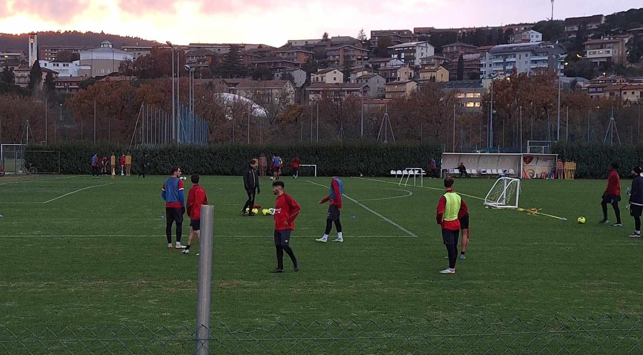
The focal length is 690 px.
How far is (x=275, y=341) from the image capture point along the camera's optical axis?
8.66 metres

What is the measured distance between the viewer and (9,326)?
30.0 ft

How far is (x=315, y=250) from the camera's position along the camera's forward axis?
16141mm

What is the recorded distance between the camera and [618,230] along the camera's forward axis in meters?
20.8

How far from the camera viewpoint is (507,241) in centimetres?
1802

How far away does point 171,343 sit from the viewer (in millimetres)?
8453

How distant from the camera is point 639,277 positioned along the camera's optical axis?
43.0 ft

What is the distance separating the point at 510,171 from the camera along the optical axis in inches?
2261

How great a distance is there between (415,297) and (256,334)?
3379 millimetres

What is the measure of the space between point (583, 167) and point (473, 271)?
49.5 metres

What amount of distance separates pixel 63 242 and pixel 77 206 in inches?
412

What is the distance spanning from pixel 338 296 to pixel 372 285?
112 cm

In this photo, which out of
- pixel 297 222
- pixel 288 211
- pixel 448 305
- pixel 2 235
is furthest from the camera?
pixel 297 222

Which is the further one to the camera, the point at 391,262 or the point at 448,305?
the point at 391,262

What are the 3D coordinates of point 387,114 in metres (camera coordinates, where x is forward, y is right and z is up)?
(76.56, 7.28, 7.02)

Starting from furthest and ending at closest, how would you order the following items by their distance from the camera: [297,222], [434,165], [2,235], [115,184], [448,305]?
[434,165], [115,184], [297,222], [2,235], [448,305]

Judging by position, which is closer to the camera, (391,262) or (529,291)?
(529,291)

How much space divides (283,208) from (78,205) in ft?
55.3

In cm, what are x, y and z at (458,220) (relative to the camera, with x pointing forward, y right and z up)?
(1311, 261, -82)

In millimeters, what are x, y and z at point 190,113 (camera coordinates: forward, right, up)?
(68000, -12921, 6302)

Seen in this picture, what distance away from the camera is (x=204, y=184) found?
43781 mm

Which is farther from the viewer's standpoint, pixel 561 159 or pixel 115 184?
pixel 561 159

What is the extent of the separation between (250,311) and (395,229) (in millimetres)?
10790
